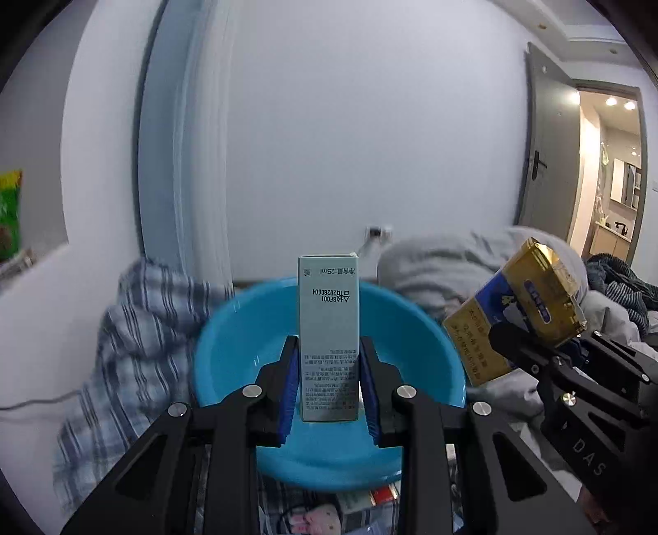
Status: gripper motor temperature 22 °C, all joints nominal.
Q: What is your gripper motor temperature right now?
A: 22 °C
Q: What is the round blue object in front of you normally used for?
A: Holding water for washing
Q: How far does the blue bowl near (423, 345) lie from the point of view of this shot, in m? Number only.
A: 0.367
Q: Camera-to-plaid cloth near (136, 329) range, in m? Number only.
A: 0.260
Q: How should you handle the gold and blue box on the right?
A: Grip it gently by its sides so the packaging doesn't get crushed.
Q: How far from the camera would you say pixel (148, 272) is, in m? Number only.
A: 0.311
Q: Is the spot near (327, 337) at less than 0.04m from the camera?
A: No.
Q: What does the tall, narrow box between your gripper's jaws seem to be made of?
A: Thin cardboard
